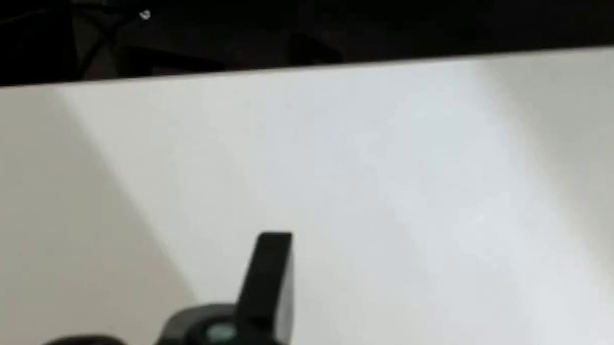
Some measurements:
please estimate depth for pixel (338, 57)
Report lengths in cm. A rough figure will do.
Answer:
134 cm
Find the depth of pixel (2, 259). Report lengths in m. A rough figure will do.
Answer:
0.39 m
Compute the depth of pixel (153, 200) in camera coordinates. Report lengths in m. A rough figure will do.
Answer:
0.37 m
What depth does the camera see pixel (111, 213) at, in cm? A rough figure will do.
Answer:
37 cm
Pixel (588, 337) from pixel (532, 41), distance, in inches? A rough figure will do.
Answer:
40 in
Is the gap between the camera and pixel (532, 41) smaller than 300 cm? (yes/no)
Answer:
yes
